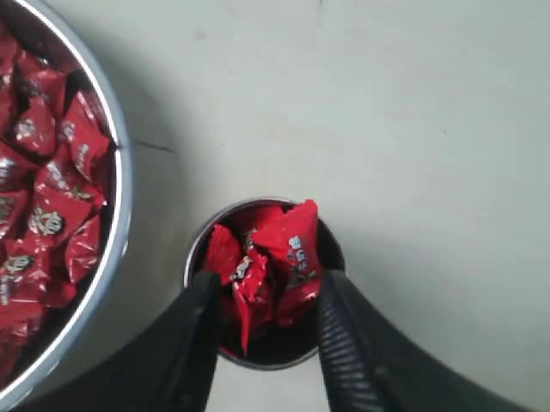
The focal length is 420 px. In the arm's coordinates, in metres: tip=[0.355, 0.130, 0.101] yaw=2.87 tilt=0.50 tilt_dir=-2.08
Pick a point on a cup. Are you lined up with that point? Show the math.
Cup: pixel (267, 365)
Spot straight below the gripper: (256, 284)
Offset right in the picture ≈ 0.005 m
Offset up in the picture ≈ -0.031 m
Picture right, in the arm's axes = (cos(yaw), sin(yaw)) = (cos(2.87), sin(2.87)) = (-0.963, 0.268)
Picture up, in the arm's axes = (-sin(yaw), cos(yaw)) = (-0.268, -0.963)
Move = offset right × picture right + offset up × picture up = 0.005 × (-0.963, 0.268) + (-0.031) × (-0.268, -0.963) = (0.003, 0.031) m
Target = tip + move = (0.355, 0.130) + (0.003, 0.031) = (0.358, 0.161) m
Length of the move = √(0.003² + 0.031²) = 0.031 m
Lined up (within 0.02 m)? 0.031 ≥ 0.02, so no
